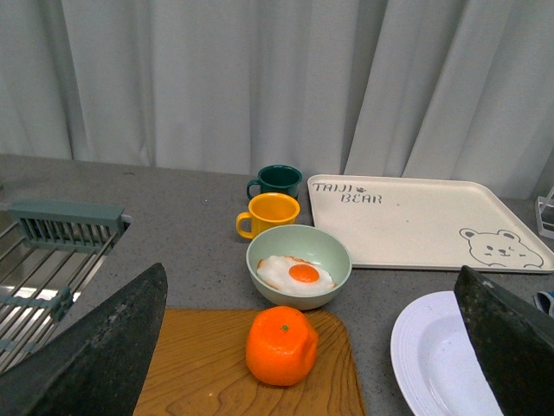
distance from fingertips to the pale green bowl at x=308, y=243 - 15.4 in
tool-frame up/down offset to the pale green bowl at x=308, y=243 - down: 8.5 in
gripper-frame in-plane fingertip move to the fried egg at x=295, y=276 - right: 0.6 in, then down: 9.0 in
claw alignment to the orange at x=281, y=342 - left: 0.2 in, then down: 7.7 in
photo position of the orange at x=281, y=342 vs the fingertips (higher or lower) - lower
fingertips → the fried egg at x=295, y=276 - 13.9 in
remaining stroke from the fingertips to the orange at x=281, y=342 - 5.4 in
